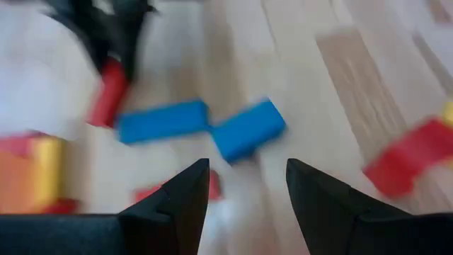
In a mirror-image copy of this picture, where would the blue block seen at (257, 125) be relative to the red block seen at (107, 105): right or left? Left.
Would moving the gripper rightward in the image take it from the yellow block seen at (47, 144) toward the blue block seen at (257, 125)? Yes.
